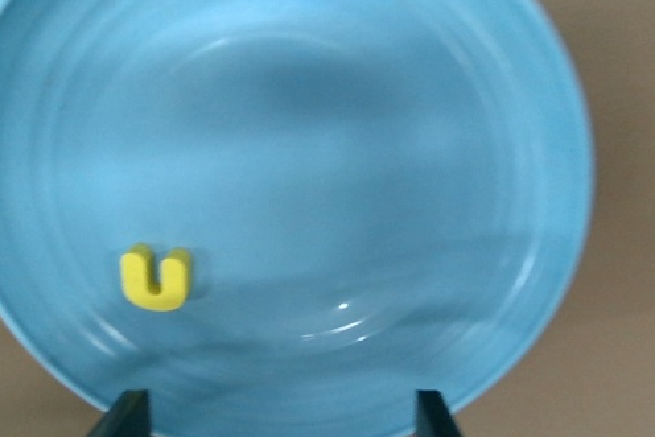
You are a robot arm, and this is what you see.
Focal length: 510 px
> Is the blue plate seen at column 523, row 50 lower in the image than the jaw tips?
no
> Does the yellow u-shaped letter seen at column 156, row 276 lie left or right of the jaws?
left
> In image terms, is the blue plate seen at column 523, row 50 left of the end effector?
no
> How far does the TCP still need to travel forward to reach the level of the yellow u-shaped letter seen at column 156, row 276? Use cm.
2.5
